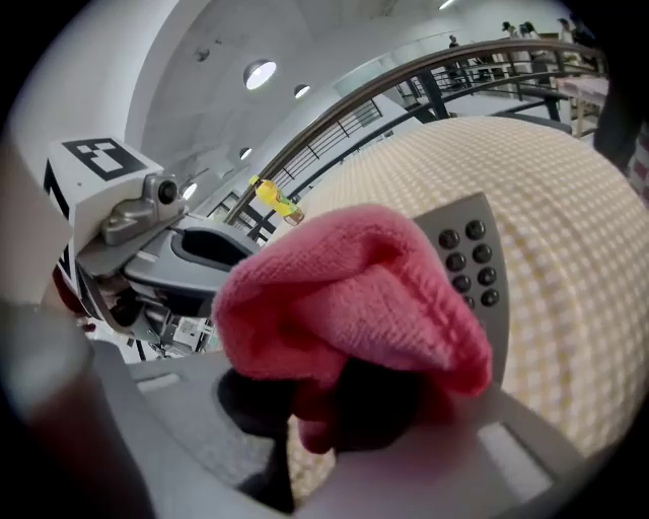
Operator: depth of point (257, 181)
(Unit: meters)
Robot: It's about 0.433 m away.
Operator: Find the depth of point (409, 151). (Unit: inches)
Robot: It's roughly 13.0 in from the lens.
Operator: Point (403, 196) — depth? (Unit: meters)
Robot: That's 0.252 m.
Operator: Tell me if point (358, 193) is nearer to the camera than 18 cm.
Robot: No
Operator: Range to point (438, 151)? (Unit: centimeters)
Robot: 25.3 cm, roughly.
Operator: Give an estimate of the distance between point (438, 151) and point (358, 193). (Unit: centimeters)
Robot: roughly 21.6 cm
